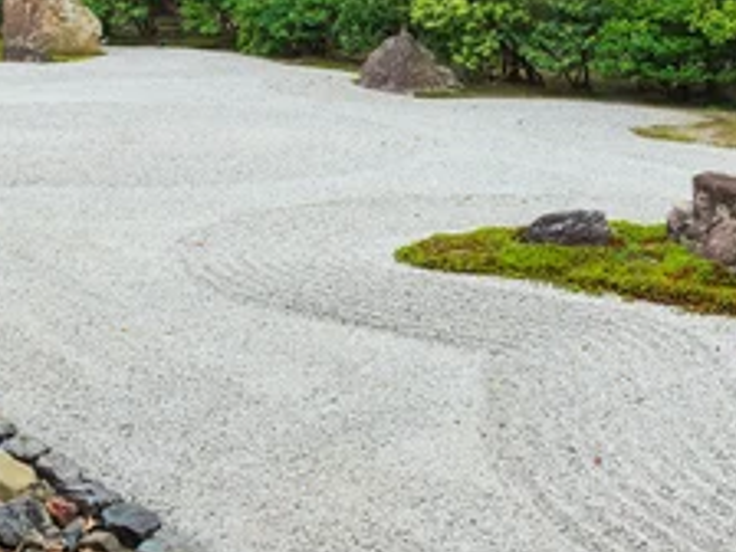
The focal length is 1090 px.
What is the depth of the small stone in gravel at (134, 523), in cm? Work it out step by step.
Edge pixels: (109, 504), (151, 537)
True span ~ 15.7 cm
Span in the image = sqrt((151 - 109)**2 + (537 - 504)**2) = 53 px
Distance from the camera = focal length * true span / span in the image = 1090 * 15.7 / 53 = 322.9 cm
